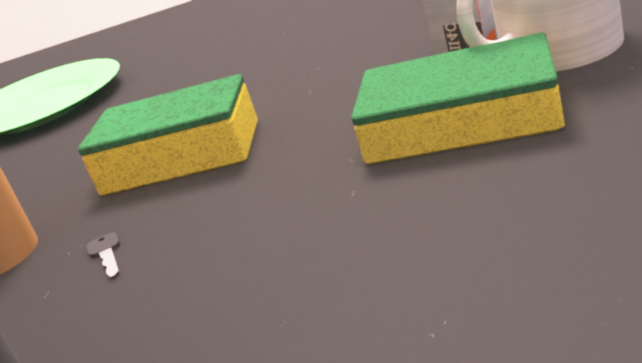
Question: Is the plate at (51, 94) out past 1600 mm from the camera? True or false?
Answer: False

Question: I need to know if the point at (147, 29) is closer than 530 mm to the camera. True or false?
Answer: False

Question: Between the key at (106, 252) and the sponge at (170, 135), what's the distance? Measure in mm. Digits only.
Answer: 94

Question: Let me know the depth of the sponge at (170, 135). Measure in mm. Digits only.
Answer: 511

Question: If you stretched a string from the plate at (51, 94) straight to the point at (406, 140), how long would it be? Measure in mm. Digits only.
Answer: 471

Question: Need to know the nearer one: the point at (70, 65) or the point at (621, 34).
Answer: point at (621, 34)

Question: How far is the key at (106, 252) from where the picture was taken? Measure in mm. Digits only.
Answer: 455

